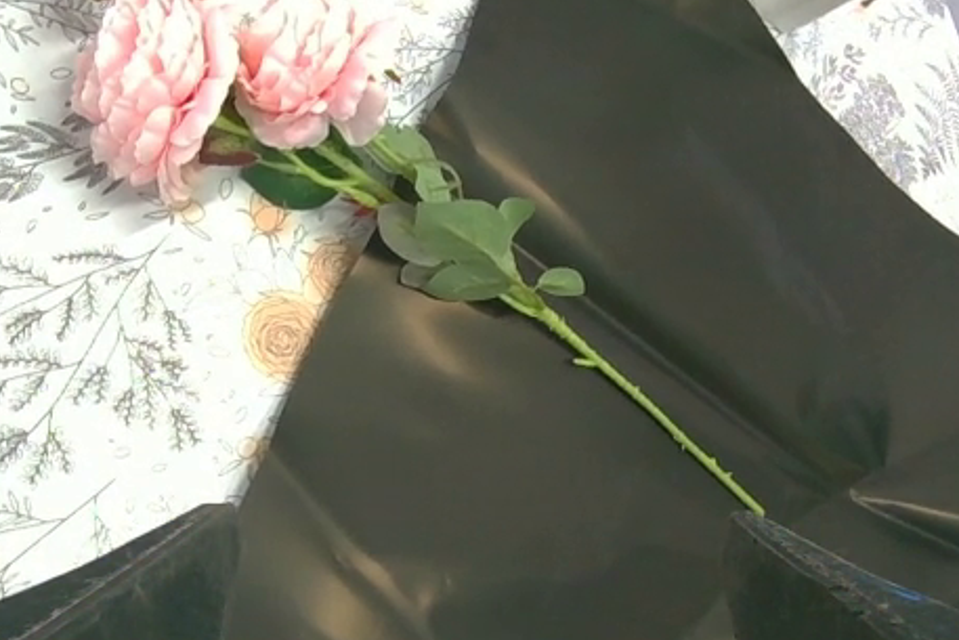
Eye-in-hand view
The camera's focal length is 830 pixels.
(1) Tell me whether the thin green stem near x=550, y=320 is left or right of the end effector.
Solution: Right
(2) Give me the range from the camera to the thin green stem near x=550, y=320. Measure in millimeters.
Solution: About 428 mm
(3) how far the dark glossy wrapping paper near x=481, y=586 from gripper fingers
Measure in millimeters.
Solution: About 256 mm
